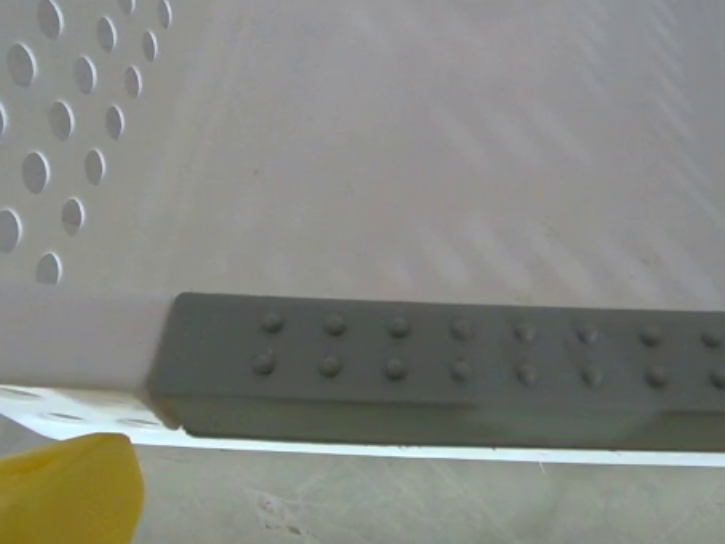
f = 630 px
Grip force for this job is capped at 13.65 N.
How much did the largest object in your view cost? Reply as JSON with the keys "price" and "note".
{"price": null, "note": "The price can't be told from the photo."}
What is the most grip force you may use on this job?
I may use at most 13.65 N of grip force.
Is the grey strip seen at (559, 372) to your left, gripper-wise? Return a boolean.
False
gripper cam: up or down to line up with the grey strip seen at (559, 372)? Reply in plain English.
Camera frame says up.
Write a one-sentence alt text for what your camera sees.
A pale plastic object with round holes at the left and a dark grey, bumpy strip along its near edge.
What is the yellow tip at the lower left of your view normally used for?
Gripping objects
